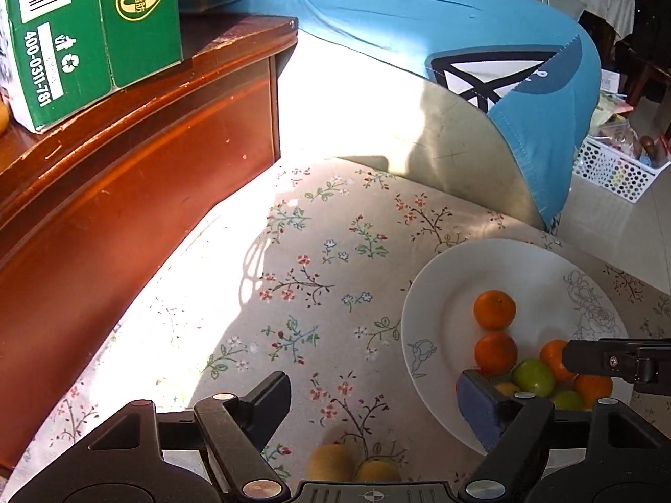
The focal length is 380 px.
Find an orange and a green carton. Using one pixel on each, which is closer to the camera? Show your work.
Orange: at (495, 308), depth ≈ 27.4 cm
Green carton: at (120, 10), depth ≈ 13.9 cm
Comparison: 13.9 < 27.4
Closer: green carton
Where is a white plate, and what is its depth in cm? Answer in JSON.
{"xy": [559, 303], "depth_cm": 30.9}
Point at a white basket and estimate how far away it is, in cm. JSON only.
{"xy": [602, 165], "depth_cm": 102.6}
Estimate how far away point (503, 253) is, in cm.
32.9
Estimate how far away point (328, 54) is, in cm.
32.8
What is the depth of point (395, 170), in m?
0.395
